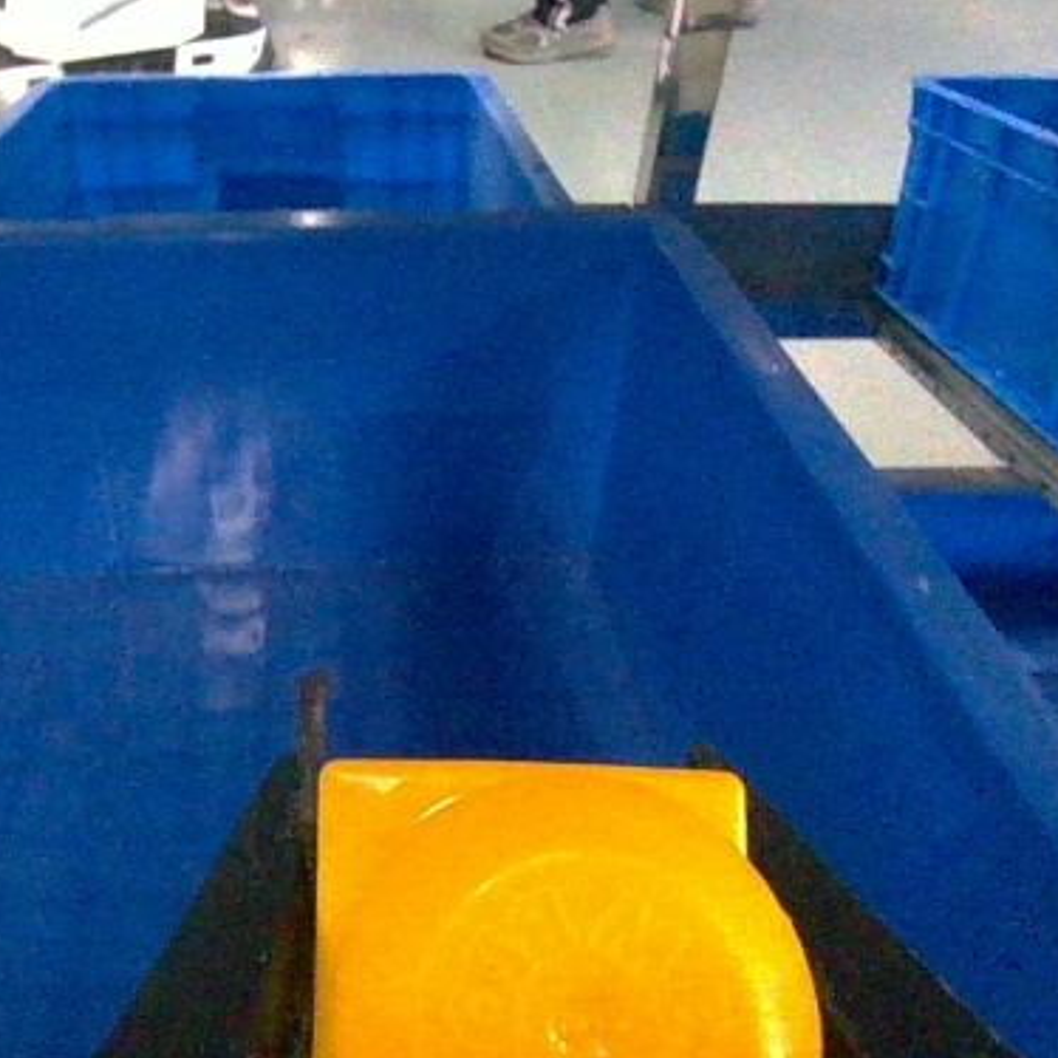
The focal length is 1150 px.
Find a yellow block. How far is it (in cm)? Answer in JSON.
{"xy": [547, 983], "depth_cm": 6.4}
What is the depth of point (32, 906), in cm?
40.2
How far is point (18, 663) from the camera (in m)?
0.498
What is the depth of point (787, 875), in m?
0.078
